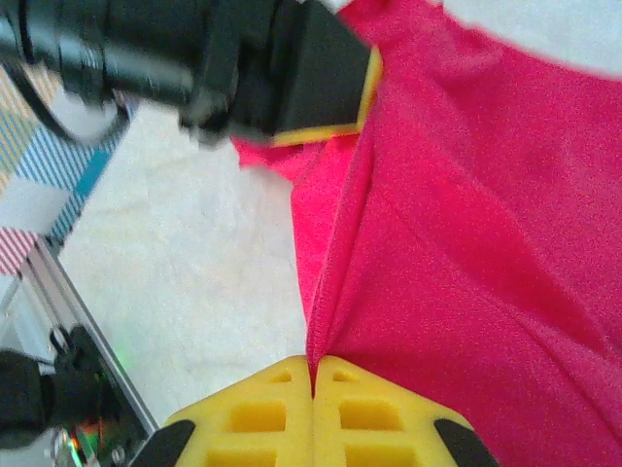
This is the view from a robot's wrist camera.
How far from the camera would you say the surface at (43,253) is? approx. 61.5 cm
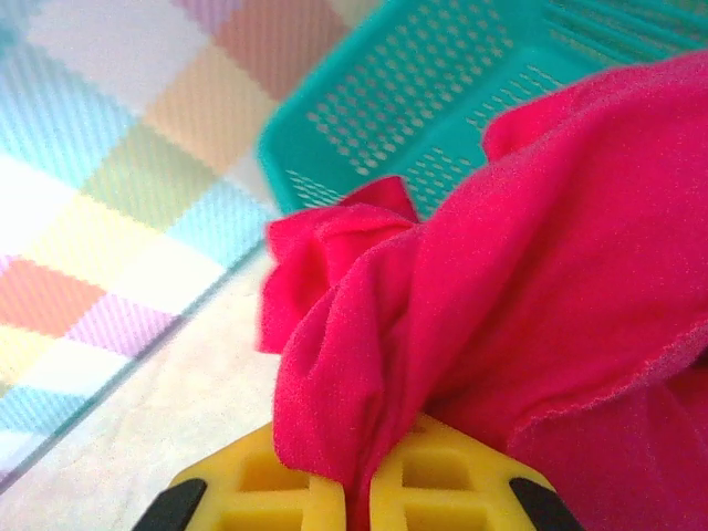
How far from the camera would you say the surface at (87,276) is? approx. 43.3 cm
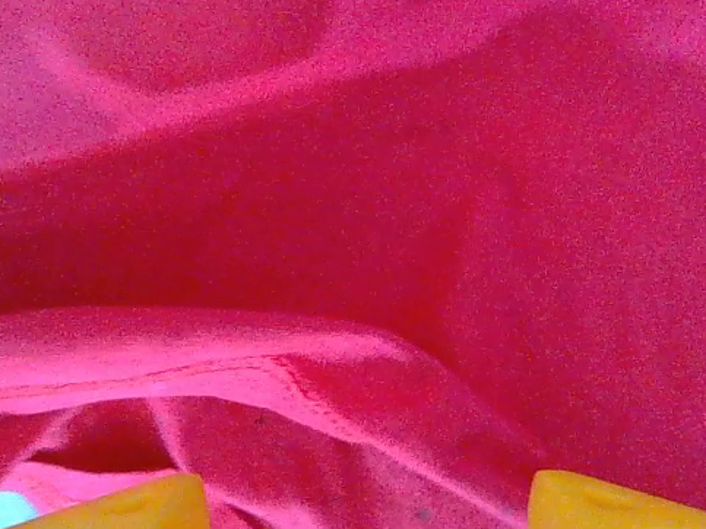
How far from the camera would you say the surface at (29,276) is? approx. 18.3 cm
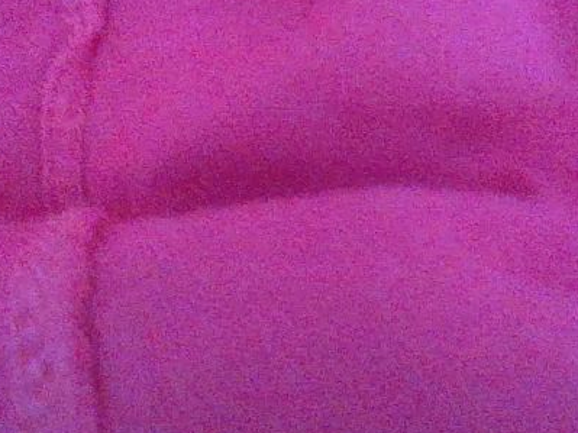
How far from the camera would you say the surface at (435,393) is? approx. 7.2 cm
